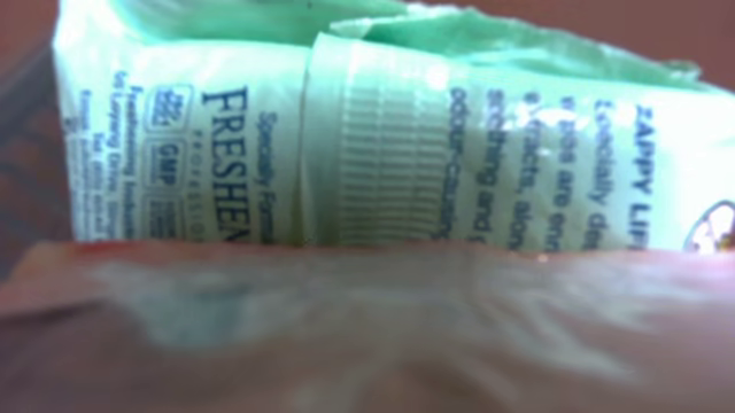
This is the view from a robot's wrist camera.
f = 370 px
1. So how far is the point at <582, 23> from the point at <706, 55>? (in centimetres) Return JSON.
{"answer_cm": 14.3}
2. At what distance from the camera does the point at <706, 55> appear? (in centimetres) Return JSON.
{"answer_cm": 42.5}
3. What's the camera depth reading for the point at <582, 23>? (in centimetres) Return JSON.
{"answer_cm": 43.5}
